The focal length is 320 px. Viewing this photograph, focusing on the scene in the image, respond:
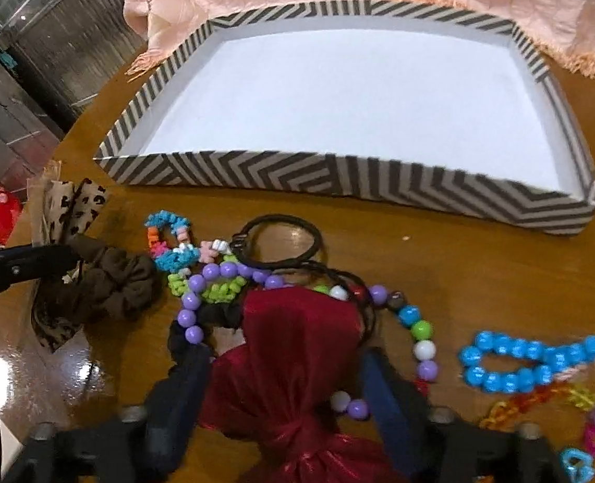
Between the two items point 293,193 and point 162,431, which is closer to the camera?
point 162,431

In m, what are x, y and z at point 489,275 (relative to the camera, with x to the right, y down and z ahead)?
(0.097, 0.015, 0.140)

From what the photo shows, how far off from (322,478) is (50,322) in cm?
17.2

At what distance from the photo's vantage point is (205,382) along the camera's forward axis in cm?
9.2

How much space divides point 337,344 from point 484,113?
0.641 ft

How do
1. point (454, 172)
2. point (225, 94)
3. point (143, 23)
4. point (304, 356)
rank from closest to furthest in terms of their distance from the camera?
point (304, 356) < point (454, 172) < point (225, 94) < point (143, 23)

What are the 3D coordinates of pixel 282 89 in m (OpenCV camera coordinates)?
(-0.011, -0.125, 0.242)

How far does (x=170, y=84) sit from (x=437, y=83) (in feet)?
0.78

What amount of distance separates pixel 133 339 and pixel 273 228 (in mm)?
108

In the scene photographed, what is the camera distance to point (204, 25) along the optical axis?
291 mm

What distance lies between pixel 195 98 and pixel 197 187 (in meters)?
0.12

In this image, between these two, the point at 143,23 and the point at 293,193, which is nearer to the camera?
the point at 293,193

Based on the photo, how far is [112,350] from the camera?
0.547 feet

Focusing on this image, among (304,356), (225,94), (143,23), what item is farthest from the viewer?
(143,23)

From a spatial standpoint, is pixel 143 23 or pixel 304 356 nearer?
pixel 304 356

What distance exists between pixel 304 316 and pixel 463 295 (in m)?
0.08

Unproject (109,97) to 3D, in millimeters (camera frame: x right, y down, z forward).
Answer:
(-252, -205, 351)

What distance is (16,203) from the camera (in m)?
1.79

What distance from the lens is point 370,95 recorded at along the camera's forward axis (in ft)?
0.71

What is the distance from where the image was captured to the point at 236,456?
0.12 meters

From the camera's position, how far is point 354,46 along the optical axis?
0.26 meters

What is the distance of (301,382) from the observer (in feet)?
0.36

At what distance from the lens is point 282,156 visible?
0.512ft
